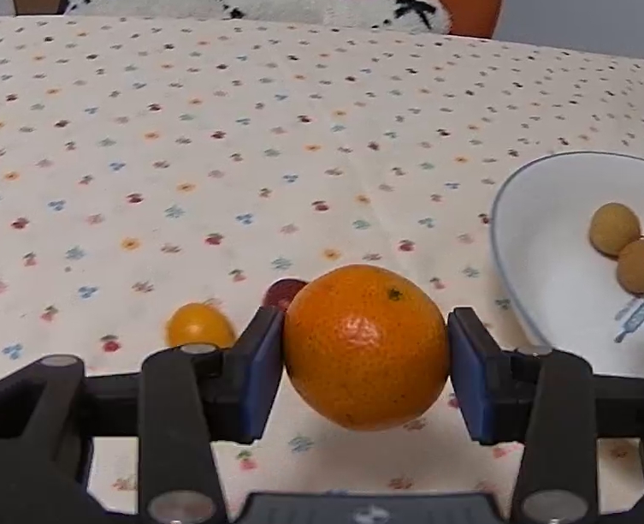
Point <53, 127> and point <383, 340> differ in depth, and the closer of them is point <383, 340>.
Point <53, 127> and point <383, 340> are 262mm apart.
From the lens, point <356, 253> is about 290mm away.
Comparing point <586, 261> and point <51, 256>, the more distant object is point <586, 261>.
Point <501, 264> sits 236mm from the camera.
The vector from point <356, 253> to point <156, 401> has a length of 206mm.
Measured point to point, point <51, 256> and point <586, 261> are 250mm apart.
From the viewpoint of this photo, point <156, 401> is 89mm away.
